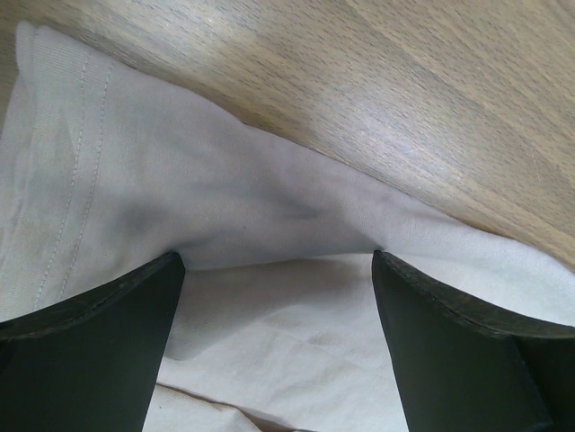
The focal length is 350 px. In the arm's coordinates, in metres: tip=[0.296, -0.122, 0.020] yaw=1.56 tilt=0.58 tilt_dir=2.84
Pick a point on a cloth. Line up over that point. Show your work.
Cloth: at (124, 168)
Spot straight below the gripper: (273, 251)
Gap right in the image ≈ -0.056 m
Gap up in the image ≈ 0.040 m
Image right, in the arm's axes = (cos(yaw), sin(yaw)) = (cos(1.56), sin(1.56)) = (0.011, 1.000)
Image up, in the arm's axes = (-sin(yaw), cos(yaw)) = (-1.000, 0.011)
Move = gap right * image right + gap up * image up = -0.056 * (0.011, 1.000) + 0.040 * (-1.000, 0.011) = (-0.041, -0.056) m
New position = tip + move = (0.296, -0.122) + (-0.041, -0.056) = (0.255, -0.178) m
Distance to move = sqrt((-0.041)^2 + (-0.056)^2) = 0.069 m
Already lined up (within 0.02 m)? 0.069 >= 0.02, so no
